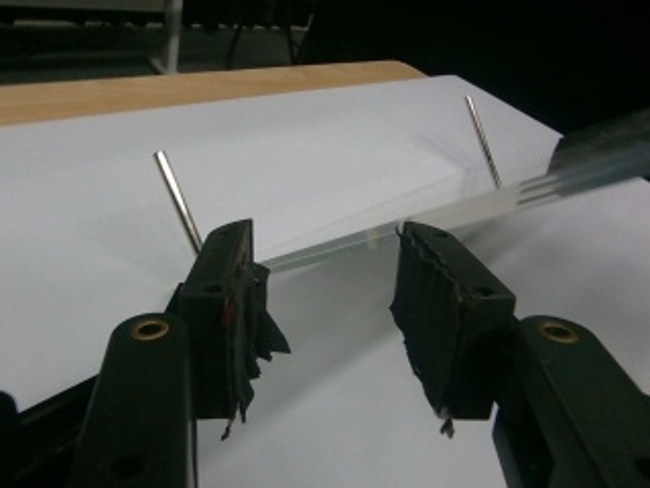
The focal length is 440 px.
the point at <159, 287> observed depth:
21.2cm.
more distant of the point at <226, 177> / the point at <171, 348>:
The point at <226, 177>.
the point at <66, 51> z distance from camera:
165.6cm.
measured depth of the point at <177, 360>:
6.1cm.
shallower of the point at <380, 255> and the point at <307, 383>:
The point at <307, 383>.
